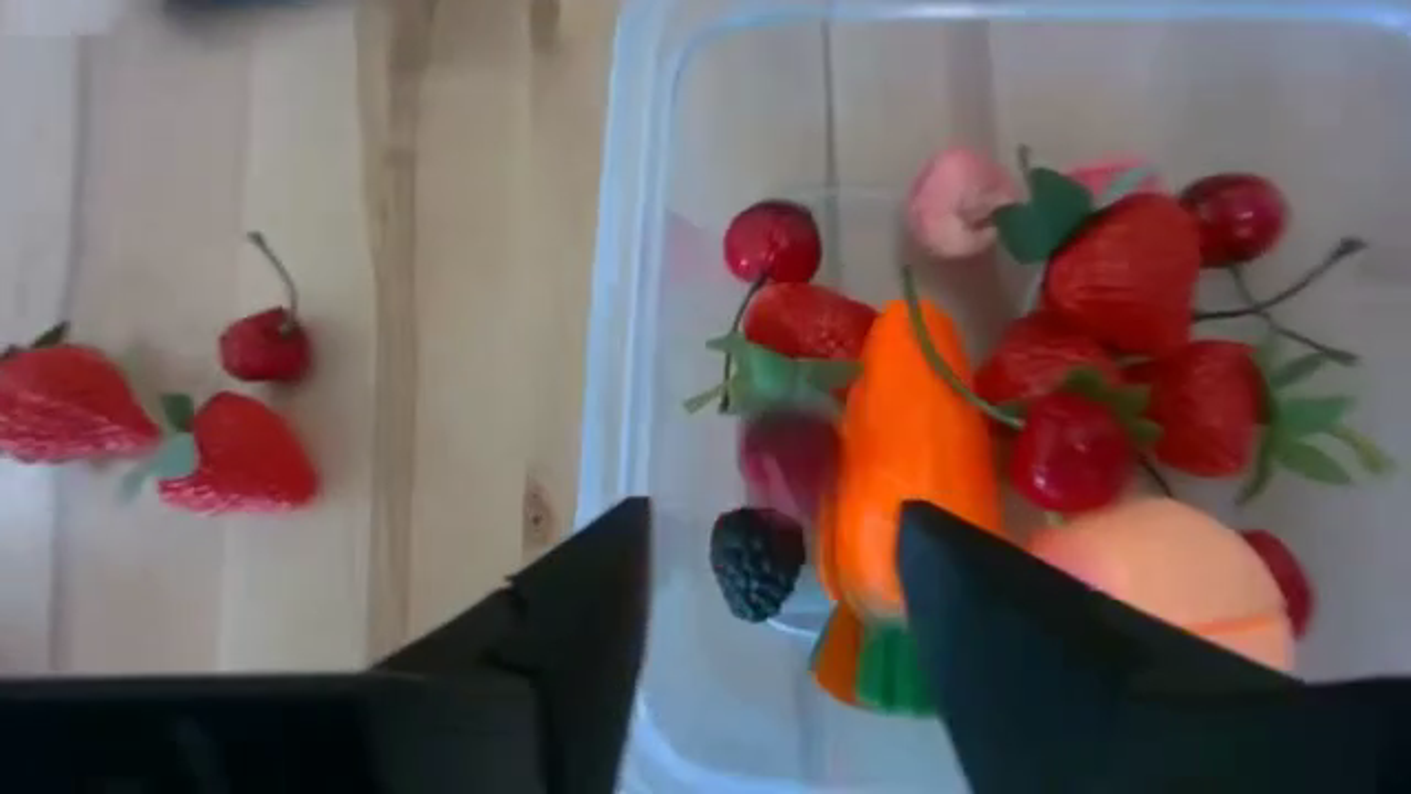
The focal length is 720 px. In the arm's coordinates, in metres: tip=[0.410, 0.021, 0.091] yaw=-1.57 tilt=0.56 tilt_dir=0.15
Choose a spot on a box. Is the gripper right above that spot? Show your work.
Box: pixel (1015, 596)
Going straight down, the gripper lands at: (781, 536)
Gap right in the picture ≈ 0.025 m
Gap up in the picture ≈ -0.008 m
Picture right, in the arm's axes = (cos(yaw), sin(yaw)) = (cos(-1.57), sin(-1.57)) = (0.001, -1.000)
Picture up, in the arm's axes = (-sin(yaw), cos(yaw)) = (1.000, 0.001)
Move = gap right * picture right + gap up * picture up = 0.025 * (0.001, -1.000) + (-0.008) * (1.000, 0.001) = (-0.008, -0.025) m
New position = tip + move = (0.410, 0.021) + (-0.008, -0.025) = (0.402, -0.004) m
Distance to move = sqrt((-0.008)^2 + (-0.025)^2) = 0.026 m
Lined up (within 0.02 m)? 0.026 >= 0.02, so no
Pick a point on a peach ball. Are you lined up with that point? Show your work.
Peach ball: pixel (1167, 561)
Going straight down, the gripper lands at: (781, 536)
Gap right in the picture ≈ 0.072 m
Gap up in the picture ≈ -0.006 m
Picture right, in the arm's axes = (cos(yaw), sin(yaw)) = (cos(-1.57), sin(-1.57)) = (0.001, -1.000)
Picture up, in the arm's axes = (-sin(yaw), cos(yaw)) = (1.000, 0.001)
Move = gap right * picture right + gap up * picture up = 0.072 * (0.001, -1.000) + (-0.006) * (1.000, 0.001) = (-0.006, -0.072) m
New position = tip + move = (0.410, 0.021) + (-0.006, -0.072) = (0.404, -0.051) m
Distance to move = sqrt((-0.006)^2 + (-0.072)^2) = 0.072 m
Lined up (within 0.02 m)? 0.072 >= 0.02, so no
